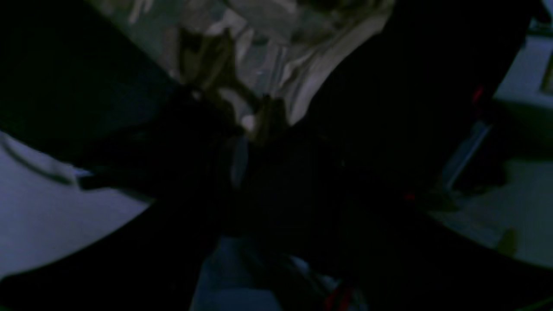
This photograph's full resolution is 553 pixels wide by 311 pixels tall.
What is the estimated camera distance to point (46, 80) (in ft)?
0.49

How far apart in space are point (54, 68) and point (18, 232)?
12.3cm

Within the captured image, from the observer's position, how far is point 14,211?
0.16 metres

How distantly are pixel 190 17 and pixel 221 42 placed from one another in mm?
28

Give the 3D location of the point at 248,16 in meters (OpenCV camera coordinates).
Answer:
(-0.023, -0.113, 0.191)

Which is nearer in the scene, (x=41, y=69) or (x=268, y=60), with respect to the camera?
(x=41, y=69)

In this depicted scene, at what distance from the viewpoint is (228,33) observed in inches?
7.45

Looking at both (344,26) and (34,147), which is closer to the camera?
(34,147)

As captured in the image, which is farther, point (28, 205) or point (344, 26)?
point (344, 26)

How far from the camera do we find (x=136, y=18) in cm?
16.0

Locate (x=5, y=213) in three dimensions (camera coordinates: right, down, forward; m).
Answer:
(-0.190, 0.040, 0.161)

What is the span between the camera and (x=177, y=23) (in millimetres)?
173

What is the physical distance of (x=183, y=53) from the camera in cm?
18.1

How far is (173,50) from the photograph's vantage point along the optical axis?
0.18 metres

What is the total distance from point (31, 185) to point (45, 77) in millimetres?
76

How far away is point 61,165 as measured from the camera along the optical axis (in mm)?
168

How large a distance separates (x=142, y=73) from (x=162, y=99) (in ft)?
0.07

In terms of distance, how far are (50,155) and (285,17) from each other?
20.8cm

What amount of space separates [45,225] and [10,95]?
96 mm

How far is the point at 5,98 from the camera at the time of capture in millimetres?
142

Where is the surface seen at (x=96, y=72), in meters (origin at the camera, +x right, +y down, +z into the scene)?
(-0.123, -0.057, 0.160)
